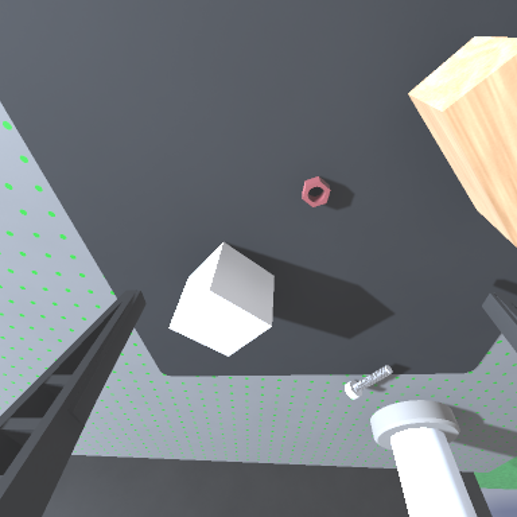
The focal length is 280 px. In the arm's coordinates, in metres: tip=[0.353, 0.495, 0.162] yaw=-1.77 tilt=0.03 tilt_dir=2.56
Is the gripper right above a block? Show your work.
Block: at (225, 302)
Going straight down, the gripper lands at: (301, 180)
Gap right in the image ≈ -0.039 m
Gap up in the image ≈ -0.049 m
Image right, in the arm's axes = (cos(yaw), sin(yaw)) = (cos(-1.77), sin(-1.77)) = (-0.198, -0.980)
Image up, in the arm's axes = (-sin(yaw), cos(yaw)) = (0.980, -0.198)
Move = gap right × image right + gap up × image up = -0.039 × (-0.198, -0.980) + (-0.049) × (0.980, -0.198) = (-0.040, 0.048) m
New position = tip + move = (0.353, 0.495) + (-0.040, 0.048) = (0.313, 0.543) m
Length of the move = √((-0.040)² + 0.048²) = 0.062 m
Lined up (within 0.02 m)? 0.062 ≥ 0.02, so no
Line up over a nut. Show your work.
Nut: at (318, 198)
Going straight down, the gripper lands at: (301, 180)
Gap right in the image ≈ 0.009 m
Gap up in the image ≈ -0.009 m
Image right, in the arm's axes = (cos(yaw), sin(yaw)) = (cos(-1.77), sin(-1.77)) = (-0.198, -0.980)
Image up, in the arm's axes = (-sin(yaw), cos(yaw)) = (0.980, -0.198)
Move = gap right × image right + gap up × image up = 0.009 × (-0.198, -0.980) + (-0.009) × (0.980, -0.198) = (-0.011, -0.007) m
New position = tip + move = (0.353, 0.495) + (-0.011, -0.007) = (0.342, 0.488) m
Length of the move = √((-0.011)² + (-0.007)²) = 0.013 m
Already lined up (within 0.02 m)? 0.013 < 0.02, so yes
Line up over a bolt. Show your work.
Bolt: at (357, 387)
Going straight down, the gripper lands at: (301, 180)
Gap right in the image ≈ 0.062 m
Gap up in the image ≈ -0.199 m
Image right, in the arm's axes = (cos(yaw), sin(yaw)) = (cos(-1.77), sin(-1.77)) = (-0.198, -0.980)
Image up, in the arm's axes = (-sin(yaw), cos(yaw)) = (0.980, -0.198)
Move = gap right × image right + gap up × image up = 0.062 × (-0.198, -0.980) + (-0.199) × (0.980, -0.198) = (-0.207, -0.021) m
New position = tip + move = (0.353, 0.495) + (-0.207, -0.021) = (0.146, 0.474) m
Length of the move = √((-0.207)² + (-0.021)²) = 0.208 m
Already lined up (within 0.02 m)? 0.208 ≥ 0.02, so no
